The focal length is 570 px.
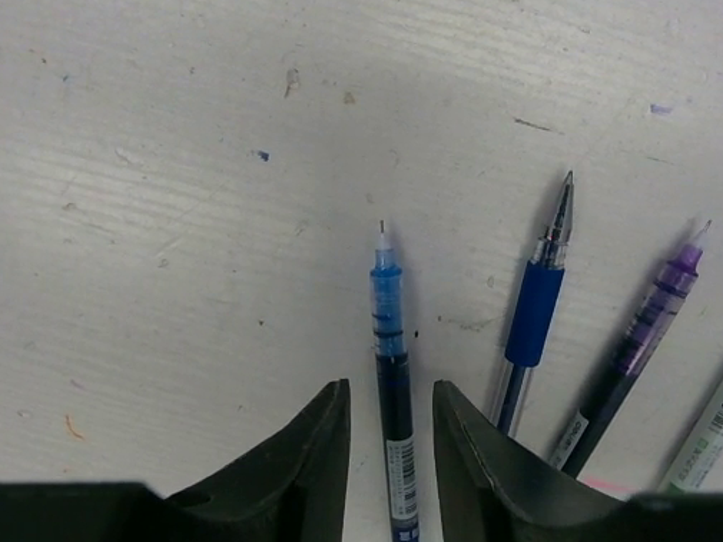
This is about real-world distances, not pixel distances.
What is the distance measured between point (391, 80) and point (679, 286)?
9.5cm

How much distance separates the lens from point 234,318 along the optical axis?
16.8cm

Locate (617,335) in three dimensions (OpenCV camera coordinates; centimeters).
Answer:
(7.5, 1.9, 16.0)

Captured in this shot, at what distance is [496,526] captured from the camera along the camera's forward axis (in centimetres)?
5.9

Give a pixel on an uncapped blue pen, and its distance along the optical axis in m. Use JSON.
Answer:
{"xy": [392, 365], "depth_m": 0.161}

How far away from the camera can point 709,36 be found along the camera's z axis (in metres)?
0.137

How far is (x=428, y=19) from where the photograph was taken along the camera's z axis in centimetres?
14.1

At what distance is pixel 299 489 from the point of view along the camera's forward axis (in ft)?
0.254

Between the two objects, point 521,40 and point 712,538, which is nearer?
point 712,538

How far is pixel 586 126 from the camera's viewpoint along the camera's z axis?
0.145 meters

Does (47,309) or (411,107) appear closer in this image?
(411,107)

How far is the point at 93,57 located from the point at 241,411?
0.350 ft

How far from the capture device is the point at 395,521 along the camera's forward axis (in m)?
0.177

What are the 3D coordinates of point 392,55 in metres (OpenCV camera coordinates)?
(0.008, -0.054, 0.144)

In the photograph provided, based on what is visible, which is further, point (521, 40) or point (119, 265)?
point (119, 265)

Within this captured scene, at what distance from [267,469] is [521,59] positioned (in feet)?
0.376

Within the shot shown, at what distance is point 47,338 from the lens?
0.574ft

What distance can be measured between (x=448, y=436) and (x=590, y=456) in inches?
3.64
